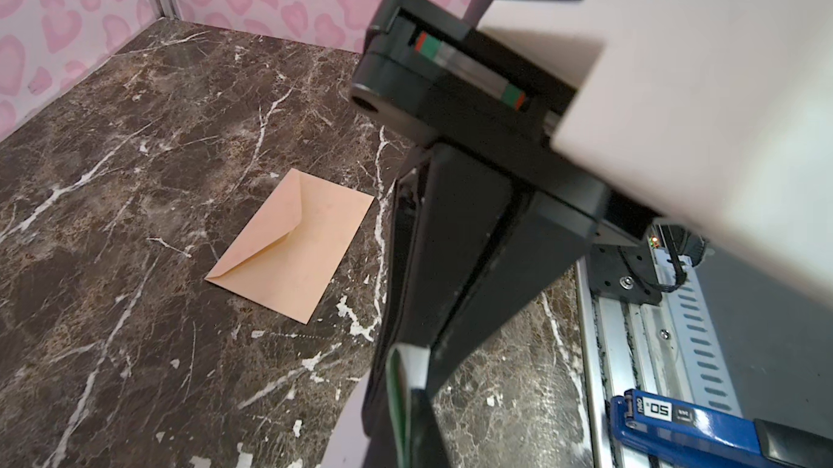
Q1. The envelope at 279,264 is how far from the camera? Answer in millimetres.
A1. That's 421 mm.

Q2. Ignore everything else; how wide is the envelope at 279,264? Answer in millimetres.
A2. Probably around 111 mm.

